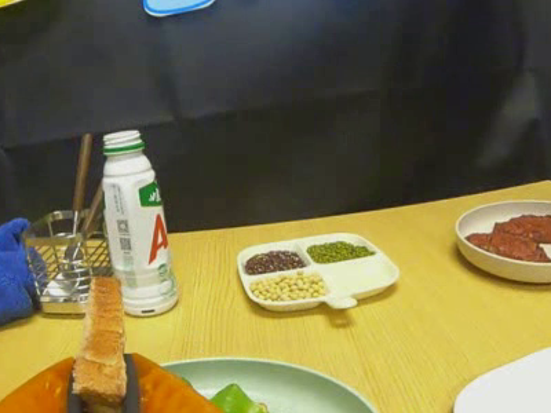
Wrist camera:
If you measured from the camera, would point x=360, y=397 or point x=190, y=208 be closer?
Point x=360, y=397 is nearer the lens.
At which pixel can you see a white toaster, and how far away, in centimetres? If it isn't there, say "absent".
absent
how far behind the bottle at pixel x=138, y=242, depth-wise, is point x=199, y=41? In centimetres, please. If it isn't there, say "absent".
Just about 20.4 cm.
What is the distance between the pale green plate at pixel x=335, y=406 and point x=156, y=331, measured point to point? In centimetres, please. If it isn't there, say "absent".
They're about 20.9 cm apart.
Let me know the depth of point x=205, y=215. In centimetres, please.
Roughly 69.0 cm.
Where in the image do you see a wooden table, and how far from the camera (in centimetres)? If it isn't there, say "absent".
x=423, y=331, 36.7 cm
